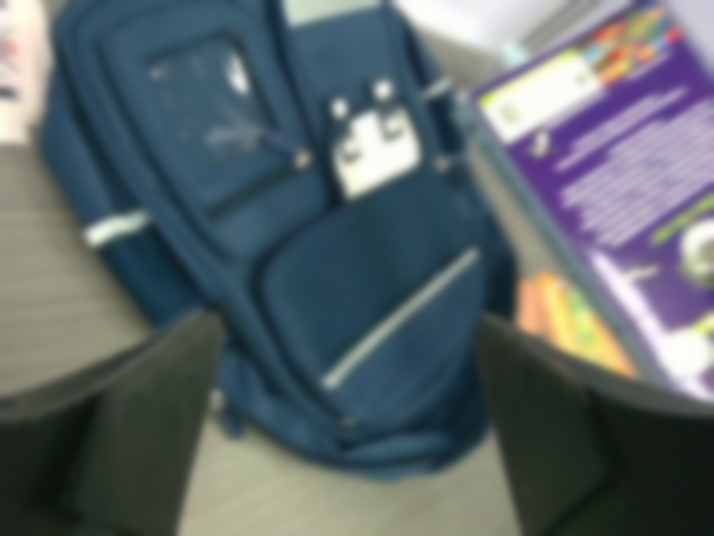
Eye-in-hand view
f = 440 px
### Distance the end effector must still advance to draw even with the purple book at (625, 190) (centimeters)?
approximately 9.5 cm

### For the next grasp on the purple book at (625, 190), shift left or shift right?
right

